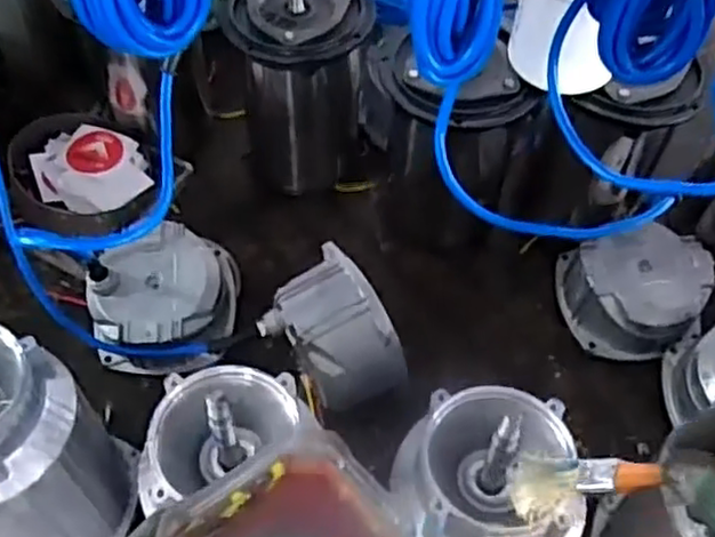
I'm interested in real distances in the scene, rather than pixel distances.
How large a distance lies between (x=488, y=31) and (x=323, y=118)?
1.102 ft

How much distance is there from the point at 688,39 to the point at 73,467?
482mm

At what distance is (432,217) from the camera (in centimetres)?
82.4

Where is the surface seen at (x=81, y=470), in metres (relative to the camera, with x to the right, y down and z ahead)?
(-0.187, 0.136, 0.515)

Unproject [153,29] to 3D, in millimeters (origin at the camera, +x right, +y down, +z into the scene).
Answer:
(-134, -157, 497)

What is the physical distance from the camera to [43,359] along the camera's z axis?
1.634ft

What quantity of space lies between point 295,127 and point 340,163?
0.251 ft

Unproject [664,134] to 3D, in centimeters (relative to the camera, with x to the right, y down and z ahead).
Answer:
(28.2, -12.3, 70.7)

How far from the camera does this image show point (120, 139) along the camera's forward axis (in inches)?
31.55

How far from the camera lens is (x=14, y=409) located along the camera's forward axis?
0.45 meters

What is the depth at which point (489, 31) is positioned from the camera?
469mm

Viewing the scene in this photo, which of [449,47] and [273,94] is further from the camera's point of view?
[273,94]

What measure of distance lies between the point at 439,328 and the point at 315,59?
1.032 ft

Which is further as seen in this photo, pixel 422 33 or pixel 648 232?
pixel 648 232

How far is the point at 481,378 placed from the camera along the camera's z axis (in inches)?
32.48

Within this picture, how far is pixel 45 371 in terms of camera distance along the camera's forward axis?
1.624 feet

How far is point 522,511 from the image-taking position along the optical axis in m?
0.42

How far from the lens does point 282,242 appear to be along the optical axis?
0.81 meters

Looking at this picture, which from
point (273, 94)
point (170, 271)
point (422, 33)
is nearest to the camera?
point (422, 33)

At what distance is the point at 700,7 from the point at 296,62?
1.149 ft

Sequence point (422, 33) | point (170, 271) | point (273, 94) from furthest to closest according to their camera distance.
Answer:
1. point (273, 94)
2. point (170, 271)
3. point (422, 33)

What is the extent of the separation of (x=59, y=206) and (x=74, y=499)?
14.51 inches

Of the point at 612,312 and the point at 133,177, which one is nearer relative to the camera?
the point at 612,312
